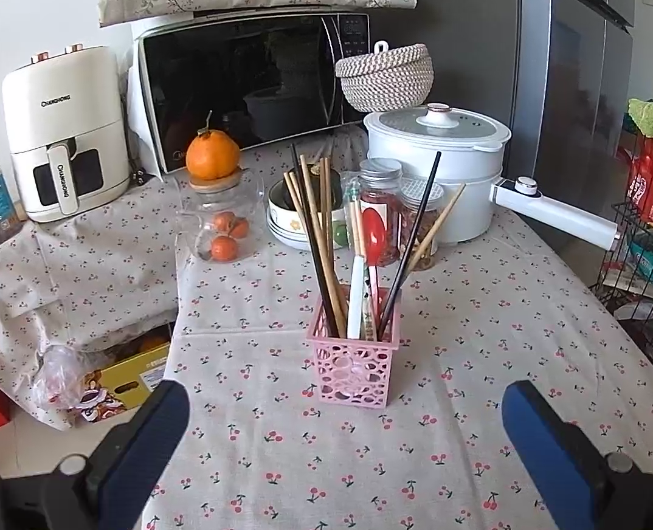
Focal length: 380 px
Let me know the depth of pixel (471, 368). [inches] Around 14.9 inches.
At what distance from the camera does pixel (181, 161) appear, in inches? It's 23.1 inches away.
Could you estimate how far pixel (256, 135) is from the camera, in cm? Depth: 65.5 centimetres.
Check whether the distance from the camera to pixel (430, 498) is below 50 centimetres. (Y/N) Y.
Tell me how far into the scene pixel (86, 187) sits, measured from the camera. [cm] 54.6 centimetres, roughly.
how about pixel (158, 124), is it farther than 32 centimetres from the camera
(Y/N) Y.
